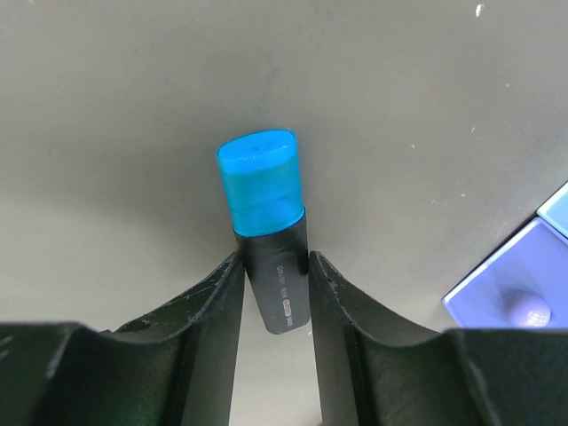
Question: What's the distance between the gripper's fingertips and the violet-blue bin at [510, 294]? Round it. Answer in a sentence.
Answer: The violet-blue bin at [510, 294] lies roughly 13 cm from the fingertips.

Question: What is the fingertip distance to the blue cap at [267, 223]? Round it. Reply in plain English.
Answer: Straight-line range from the fingertips to the blue cap at [267, 223]: 3 cm.

